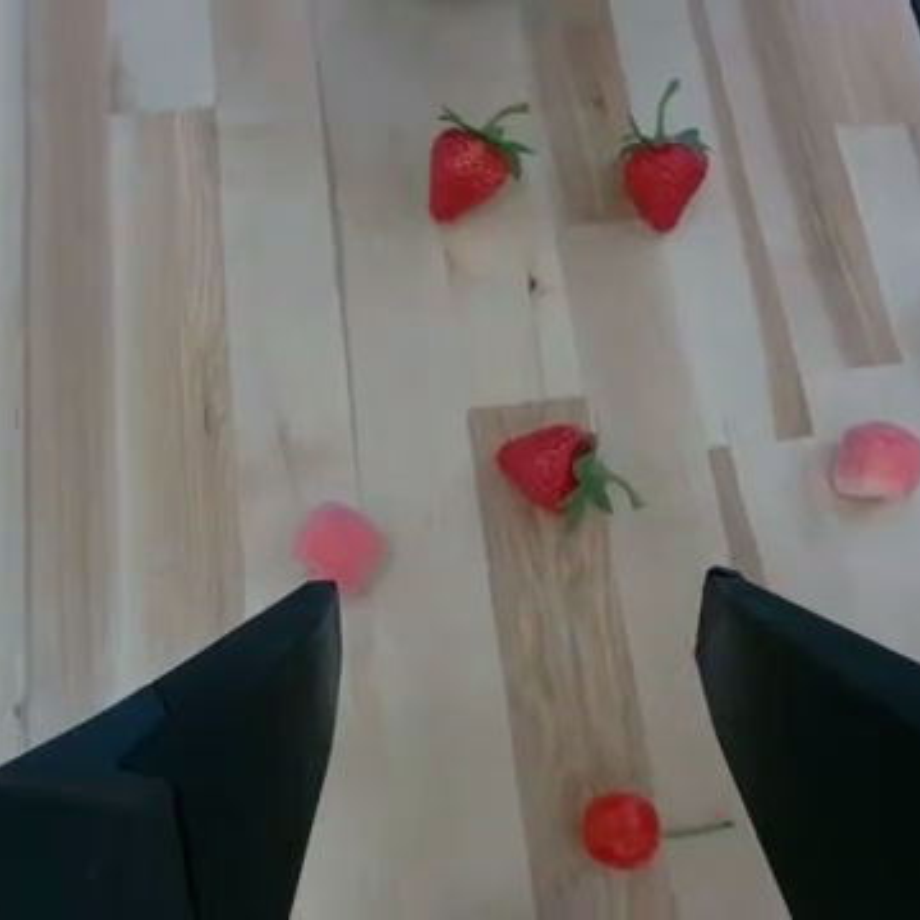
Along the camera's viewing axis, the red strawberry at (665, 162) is 318 mm out.
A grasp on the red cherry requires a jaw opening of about 25 mm.
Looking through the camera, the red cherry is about 263 mm away.
